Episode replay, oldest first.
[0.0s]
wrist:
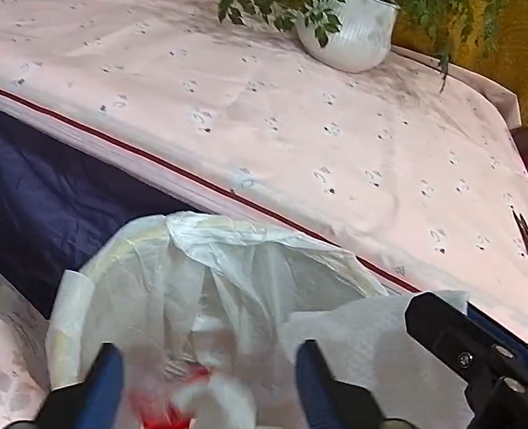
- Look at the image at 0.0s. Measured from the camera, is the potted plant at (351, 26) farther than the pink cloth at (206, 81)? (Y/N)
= Y
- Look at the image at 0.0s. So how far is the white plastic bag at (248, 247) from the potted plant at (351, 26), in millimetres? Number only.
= 427
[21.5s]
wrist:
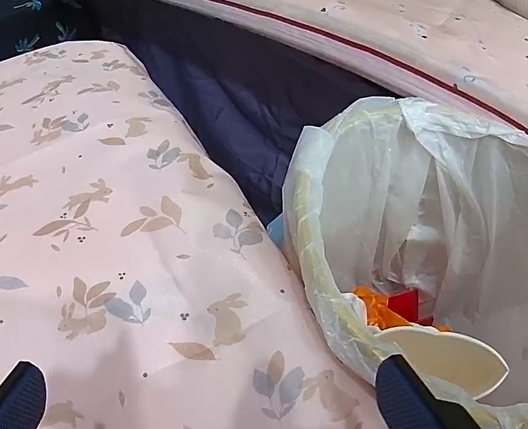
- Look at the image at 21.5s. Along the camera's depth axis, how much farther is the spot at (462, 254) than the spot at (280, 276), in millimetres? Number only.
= 166
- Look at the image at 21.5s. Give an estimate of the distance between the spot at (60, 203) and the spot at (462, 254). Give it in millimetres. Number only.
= 339
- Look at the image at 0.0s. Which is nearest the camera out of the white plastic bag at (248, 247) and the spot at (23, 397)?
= spot at (23, 397)
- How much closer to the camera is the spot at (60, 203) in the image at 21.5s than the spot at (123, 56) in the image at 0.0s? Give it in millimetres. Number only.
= 234
